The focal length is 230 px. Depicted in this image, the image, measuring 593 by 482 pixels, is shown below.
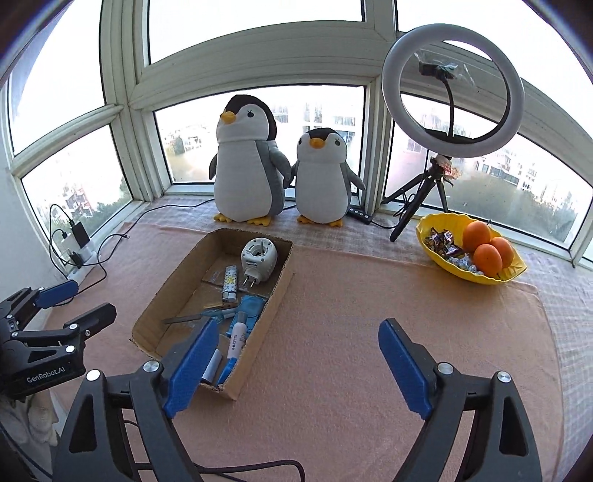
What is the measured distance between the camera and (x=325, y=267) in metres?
0.415

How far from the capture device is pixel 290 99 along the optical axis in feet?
1.440

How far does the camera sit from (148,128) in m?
0.520

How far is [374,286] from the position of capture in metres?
0.376

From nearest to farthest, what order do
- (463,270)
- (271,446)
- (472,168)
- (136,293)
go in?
(271,446)
(463,270)
(136,293)
(472,168)

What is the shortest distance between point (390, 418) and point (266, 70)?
631mm

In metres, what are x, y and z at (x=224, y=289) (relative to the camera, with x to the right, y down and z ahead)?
(-0.117, 0.050, 0.354)

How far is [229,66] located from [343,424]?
0.660 m

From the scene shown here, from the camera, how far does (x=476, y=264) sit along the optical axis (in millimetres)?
360

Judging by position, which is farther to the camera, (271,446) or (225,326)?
(225,326)

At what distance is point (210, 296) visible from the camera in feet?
1.207

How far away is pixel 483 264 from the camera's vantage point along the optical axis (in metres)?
0.343

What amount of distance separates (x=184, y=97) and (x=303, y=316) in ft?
2.013

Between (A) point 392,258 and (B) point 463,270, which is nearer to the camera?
(B) point 463,270

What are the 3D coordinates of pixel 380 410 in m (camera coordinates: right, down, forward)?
(0.104, 0.191, 0.227)

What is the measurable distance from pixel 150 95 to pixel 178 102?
9.3 cm

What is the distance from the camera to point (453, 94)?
10.93 inches

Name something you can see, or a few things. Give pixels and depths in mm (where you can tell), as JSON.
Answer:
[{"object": "ring light", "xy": [452, 87]}, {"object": "yellow bowl", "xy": [478, 276], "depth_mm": 307}]
